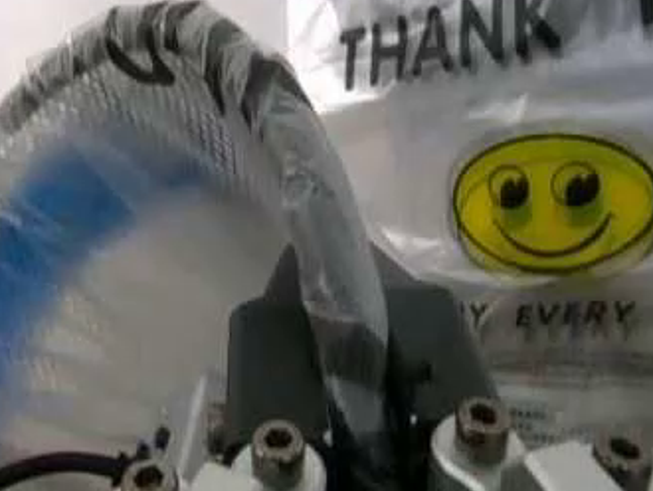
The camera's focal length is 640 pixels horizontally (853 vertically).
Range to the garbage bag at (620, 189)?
0.355 metres.
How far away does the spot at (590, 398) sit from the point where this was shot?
0.404 metres.
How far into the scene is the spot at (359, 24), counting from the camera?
0.402 metres.
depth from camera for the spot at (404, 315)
0.112 metres.
